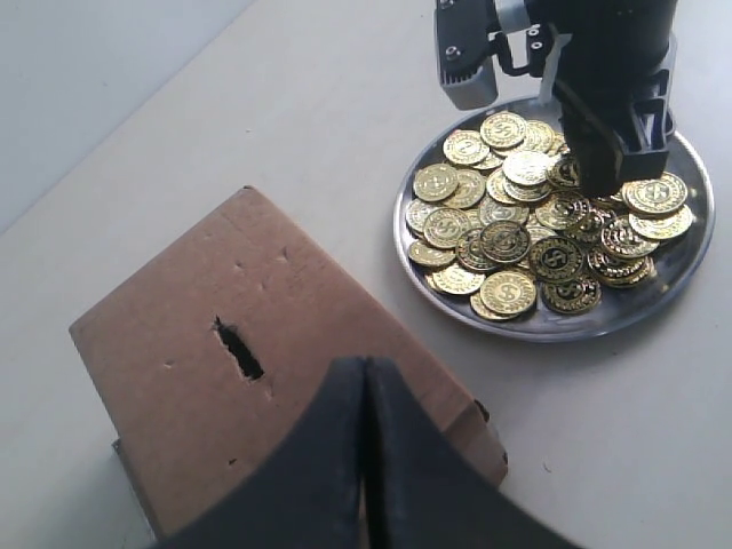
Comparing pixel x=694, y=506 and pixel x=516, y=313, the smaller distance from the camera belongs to pixel x=694, y=506.
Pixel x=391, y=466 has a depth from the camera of 8 cm.
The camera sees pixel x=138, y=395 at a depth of 28 cm.
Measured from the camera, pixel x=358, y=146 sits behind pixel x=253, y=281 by 18 cm.
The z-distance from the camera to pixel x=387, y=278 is 40 cm.
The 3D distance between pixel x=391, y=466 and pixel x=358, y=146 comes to 42 cm.
